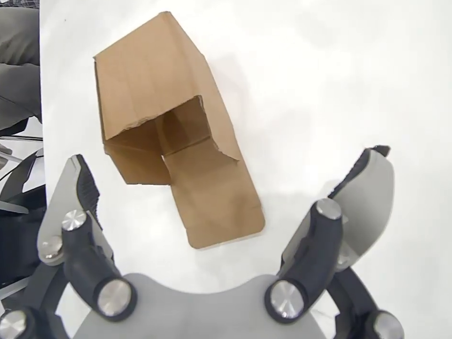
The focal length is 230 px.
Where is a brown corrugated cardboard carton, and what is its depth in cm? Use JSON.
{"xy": [166, 124], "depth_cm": 24.9}
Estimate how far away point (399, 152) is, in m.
0.173
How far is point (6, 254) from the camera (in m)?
0.578
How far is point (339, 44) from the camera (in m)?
0.204
